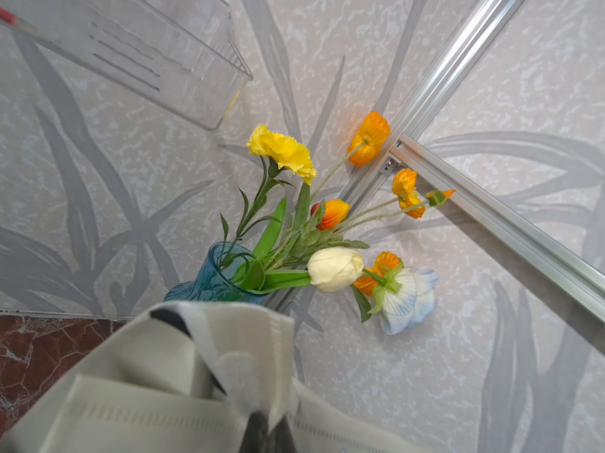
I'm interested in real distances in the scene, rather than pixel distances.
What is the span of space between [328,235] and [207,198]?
18.6 cm

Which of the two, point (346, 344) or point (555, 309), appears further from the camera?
point (346, 344)

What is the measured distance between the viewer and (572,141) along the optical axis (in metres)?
0.382

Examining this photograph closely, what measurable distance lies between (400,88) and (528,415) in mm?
403

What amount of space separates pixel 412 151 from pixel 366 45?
0.483 feet

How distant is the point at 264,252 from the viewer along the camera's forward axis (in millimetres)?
366

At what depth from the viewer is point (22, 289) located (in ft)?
1.222

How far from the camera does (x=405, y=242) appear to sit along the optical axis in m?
0.486

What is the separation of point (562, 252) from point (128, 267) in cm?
51.5

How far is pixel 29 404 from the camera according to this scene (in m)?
0.283

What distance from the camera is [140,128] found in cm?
34.3

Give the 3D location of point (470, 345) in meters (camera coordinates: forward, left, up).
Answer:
(0.402, -0.200, -0.137)

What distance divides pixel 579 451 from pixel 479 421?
81mm

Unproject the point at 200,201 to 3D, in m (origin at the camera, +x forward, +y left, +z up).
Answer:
(0.431, 0.145, 0.033)

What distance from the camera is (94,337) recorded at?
0.375m

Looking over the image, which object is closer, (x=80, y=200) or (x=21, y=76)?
(x=21, y=76)

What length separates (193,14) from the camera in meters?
0.305

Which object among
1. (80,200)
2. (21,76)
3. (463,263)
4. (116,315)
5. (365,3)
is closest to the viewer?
(21,76)

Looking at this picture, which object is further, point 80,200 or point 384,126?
point 384,126

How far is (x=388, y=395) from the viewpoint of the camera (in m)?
0.451

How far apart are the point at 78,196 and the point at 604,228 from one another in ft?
1.852

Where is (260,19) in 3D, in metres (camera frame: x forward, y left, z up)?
(0.342, 0.047, 0.203)

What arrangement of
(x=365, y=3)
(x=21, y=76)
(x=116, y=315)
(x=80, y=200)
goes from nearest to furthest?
(x=21, y=76) < (x=80, y=200) < (x=365, y=3) < (x=116, y=315)
